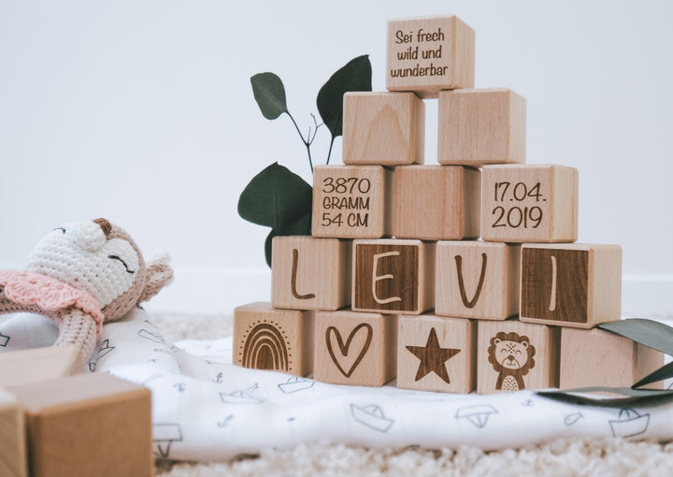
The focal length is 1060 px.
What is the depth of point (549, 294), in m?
0.54
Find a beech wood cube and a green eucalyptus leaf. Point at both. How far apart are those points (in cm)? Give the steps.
Beech wood cube: at (383, 128), depth ≈ 57.2 cm
Green eucalyptus leaf: at (337, 90), depth ≈ 60.9 cm
Gap across the image ≈ 3.6 cm
Depth gap = 60.9 - 57.2 = 3.7 cm
Distance = sqrt(gap across the image^2 + depth gap^2) = sqrt(3.6^2 + 3.7^2) = 5.2 cm
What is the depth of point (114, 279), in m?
0.57
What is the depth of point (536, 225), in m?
0.54
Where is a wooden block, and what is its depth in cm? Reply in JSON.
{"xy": [571, 284], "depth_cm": 53.2}
